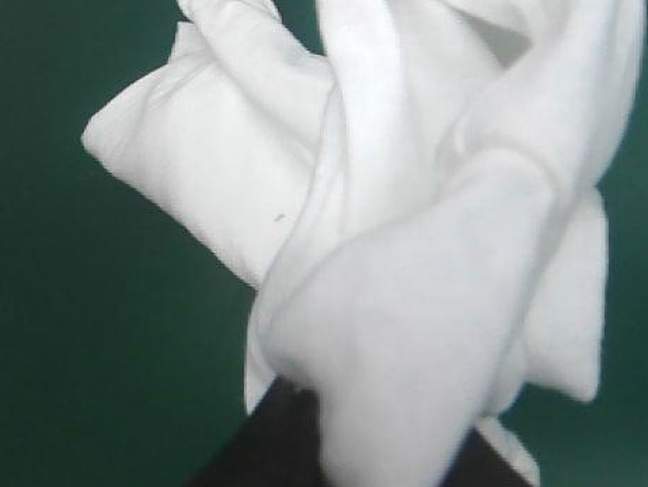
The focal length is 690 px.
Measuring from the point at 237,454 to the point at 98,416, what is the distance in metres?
0.357

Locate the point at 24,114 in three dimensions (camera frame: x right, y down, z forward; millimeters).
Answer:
(-208, -90, 489)

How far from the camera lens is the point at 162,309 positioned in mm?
397

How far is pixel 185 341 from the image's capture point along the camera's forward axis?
15.15 inches

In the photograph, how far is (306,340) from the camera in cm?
11.2

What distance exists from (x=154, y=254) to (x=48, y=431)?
0.128 metres

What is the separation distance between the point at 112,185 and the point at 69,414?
0.138 m

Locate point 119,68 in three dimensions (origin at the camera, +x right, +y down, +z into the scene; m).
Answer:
(-0.130, -0.112, 0.444)

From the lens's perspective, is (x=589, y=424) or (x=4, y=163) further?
(x=4, y=163)

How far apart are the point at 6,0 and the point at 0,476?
335 millimetres

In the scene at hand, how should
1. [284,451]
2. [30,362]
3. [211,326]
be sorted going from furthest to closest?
[30,362] > [211,326] > [284,451]

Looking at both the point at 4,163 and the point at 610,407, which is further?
the point at 4,163

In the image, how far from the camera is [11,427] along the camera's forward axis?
44.9cm

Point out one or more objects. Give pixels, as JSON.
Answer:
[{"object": "T-shirt", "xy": [421, 180]}]

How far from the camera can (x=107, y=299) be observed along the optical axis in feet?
1.379

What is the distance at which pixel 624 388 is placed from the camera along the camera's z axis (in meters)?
0.264

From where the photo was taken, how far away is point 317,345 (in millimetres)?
112

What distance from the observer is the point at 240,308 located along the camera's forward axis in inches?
14.49
